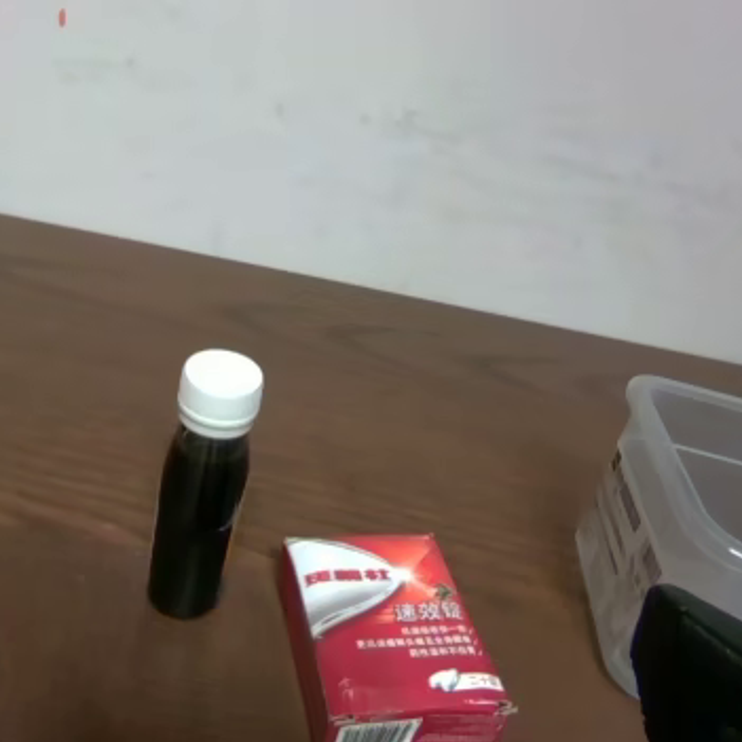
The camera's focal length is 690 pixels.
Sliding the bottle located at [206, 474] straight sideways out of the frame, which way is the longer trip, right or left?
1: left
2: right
2
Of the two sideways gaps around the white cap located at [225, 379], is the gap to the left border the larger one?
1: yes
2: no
2
